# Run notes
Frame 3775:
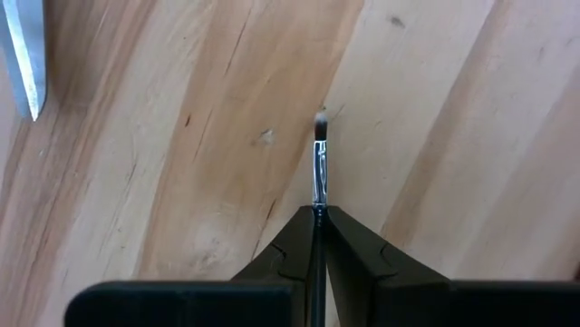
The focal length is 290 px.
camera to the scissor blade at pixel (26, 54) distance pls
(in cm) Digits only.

7.2

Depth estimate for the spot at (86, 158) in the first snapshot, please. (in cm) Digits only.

8.7

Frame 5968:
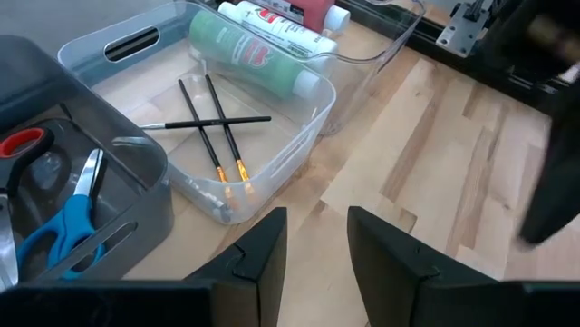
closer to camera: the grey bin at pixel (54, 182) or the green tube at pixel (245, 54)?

grey bin

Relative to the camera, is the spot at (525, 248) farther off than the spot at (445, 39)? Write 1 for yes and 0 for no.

0

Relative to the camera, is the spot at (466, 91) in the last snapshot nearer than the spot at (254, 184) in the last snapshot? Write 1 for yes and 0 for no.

0

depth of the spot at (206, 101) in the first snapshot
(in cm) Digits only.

8.8

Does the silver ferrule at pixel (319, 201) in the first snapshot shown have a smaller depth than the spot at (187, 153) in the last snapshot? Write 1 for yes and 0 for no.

1

